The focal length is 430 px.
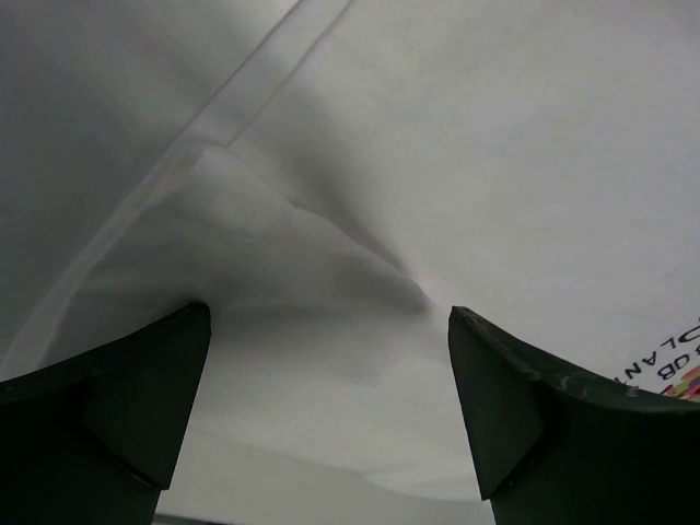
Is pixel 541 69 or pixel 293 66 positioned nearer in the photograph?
pixel 293 66

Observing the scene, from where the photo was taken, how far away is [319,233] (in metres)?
0.143

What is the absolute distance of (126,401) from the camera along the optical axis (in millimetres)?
95

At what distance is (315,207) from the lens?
0.140 m

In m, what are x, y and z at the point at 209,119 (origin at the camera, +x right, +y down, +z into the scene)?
(-0.036, -0.040, 0.115)

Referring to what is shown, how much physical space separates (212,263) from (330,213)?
4.1cm

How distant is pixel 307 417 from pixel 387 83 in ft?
0.479

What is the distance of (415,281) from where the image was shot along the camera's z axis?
17.2 cm

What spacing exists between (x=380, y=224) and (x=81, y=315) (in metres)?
0.102

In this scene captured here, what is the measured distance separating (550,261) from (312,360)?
0.114 metres

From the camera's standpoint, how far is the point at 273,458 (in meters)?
0.207

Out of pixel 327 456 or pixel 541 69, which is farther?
pixel 327 456

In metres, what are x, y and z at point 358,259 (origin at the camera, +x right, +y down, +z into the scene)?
(0.006, -0.002, 0.154)

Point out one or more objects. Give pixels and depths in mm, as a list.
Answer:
- white cloth (361, 219): 148 mm

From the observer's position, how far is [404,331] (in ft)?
0.606

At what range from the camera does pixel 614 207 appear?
0.182 metres

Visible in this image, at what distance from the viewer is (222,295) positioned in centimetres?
14.6

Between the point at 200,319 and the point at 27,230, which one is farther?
the point at 200,319
